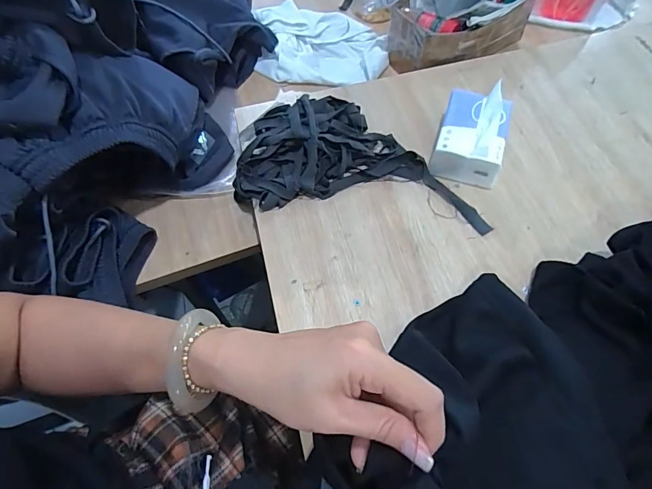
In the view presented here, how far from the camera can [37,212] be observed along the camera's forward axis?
468 mm

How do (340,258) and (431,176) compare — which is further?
(431,176)

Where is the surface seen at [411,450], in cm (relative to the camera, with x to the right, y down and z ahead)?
(4.7, 11.3, 22.7)

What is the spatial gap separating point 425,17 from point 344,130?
0.928 feet

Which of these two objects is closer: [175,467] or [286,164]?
[175,467]

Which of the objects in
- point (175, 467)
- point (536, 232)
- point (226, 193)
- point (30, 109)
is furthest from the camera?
point (226, 193)

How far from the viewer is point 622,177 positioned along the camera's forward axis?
22.68 inches

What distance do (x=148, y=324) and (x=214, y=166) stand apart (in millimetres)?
397

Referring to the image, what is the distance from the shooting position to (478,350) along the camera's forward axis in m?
0.424

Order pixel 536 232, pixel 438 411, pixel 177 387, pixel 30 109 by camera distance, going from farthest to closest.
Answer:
pixel 536 232 → pixel 30 109 → pixel 177 387 → pixel 438 411

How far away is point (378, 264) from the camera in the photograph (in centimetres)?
51.9

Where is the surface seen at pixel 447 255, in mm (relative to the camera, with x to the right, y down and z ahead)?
(152, 13, 524)

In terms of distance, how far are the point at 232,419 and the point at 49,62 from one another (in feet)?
1.421

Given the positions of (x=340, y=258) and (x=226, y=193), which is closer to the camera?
(x=340, y=258)

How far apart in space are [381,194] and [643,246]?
0.294m

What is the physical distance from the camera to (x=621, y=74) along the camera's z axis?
0.677m

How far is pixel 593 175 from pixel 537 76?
206mm

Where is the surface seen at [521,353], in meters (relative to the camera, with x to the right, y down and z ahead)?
(0.197, 0.110, 0.423)

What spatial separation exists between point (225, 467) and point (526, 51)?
2.521 feet

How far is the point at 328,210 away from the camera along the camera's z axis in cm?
56.4

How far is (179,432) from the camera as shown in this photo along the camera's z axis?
409mm

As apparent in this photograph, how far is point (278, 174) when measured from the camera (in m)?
0.566

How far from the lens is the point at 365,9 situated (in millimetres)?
839
